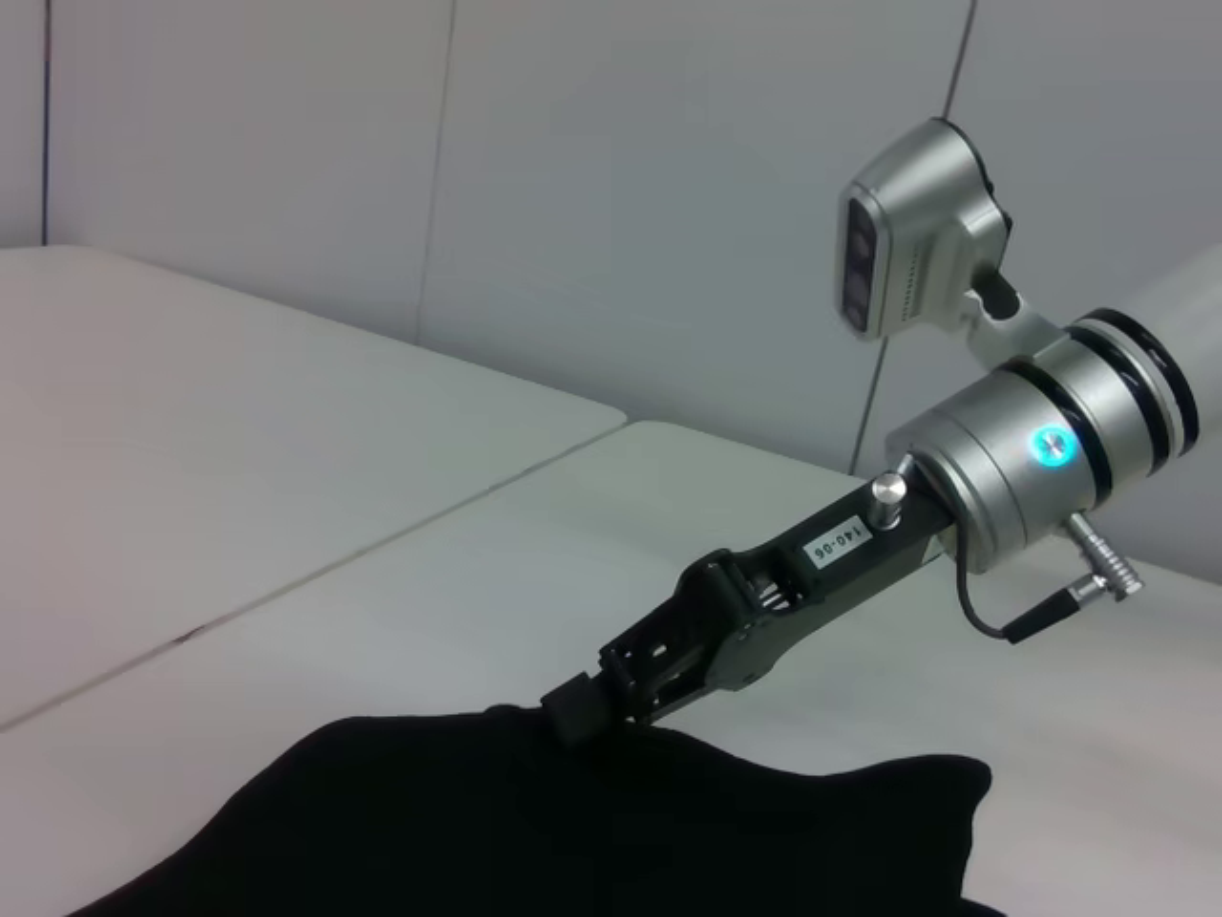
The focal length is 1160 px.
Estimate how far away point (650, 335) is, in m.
0.914
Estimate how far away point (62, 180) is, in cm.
108.0
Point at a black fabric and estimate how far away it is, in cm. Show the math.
Position in the image: (409, 812)
Opposite edges: (220, 812), (972, 812)
Size in pixels = 972 − 220 = 752 px
Actual size ≈ 24.4 cm
Depth = focal length × actual size / size in pixels = 1160 × 24.4 / 752 = 37.6 cm
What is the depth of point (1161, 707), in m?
0.578
